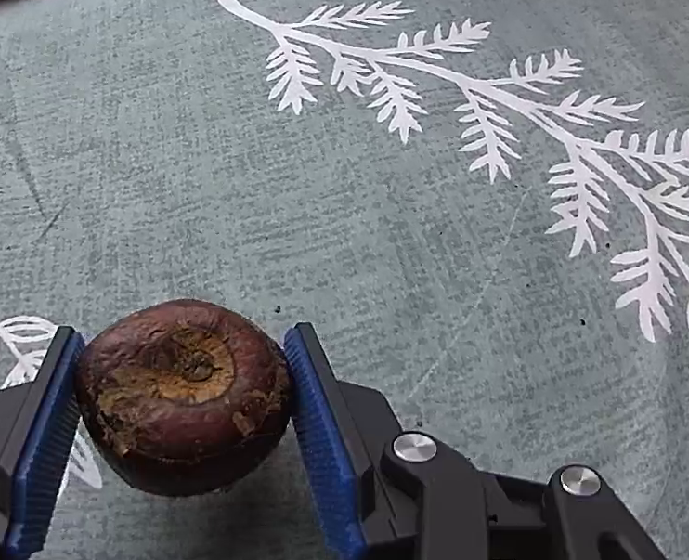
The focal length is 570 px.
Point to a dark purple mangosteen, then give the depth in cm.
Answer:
(183,409), 9.8 cm

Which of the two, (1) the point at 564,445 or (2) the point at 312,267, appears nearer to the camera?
(1) the point at 564,445

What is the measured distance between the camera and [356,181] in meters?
0.175

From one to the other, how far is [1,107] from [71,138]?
56 millimetres

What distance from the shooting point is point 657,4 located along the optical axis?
21.9cm

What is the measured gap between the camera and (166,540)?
11.9 cm

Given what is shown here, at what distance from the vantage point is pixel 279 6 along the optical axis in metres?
0.237

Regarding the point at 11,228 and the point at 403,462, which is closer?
the point at 403,462

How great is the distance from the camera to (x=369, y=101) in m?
0.196

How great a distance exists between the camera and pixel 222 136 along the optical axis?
7.58 inches

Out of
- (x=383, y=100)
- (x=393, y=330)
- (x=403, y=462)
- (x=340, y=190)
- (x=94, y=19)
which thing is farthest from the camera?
(x=94, y=19)

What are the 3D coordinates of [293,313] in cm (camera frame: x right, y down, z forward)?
(-1.3, 0.9, 15.3)

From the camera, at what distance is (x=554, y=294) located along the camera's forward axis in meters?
0.148

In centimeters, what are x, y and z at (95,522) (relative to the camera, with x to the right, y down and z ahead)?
(-5.6, 6.1, 12.1)

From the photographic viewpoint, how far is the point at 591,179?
0.169 meters

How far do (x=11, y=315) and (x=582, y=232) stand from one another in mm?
175

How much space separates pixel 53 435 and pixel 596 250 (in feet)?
0.471

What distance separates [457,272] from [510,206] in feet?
0.094
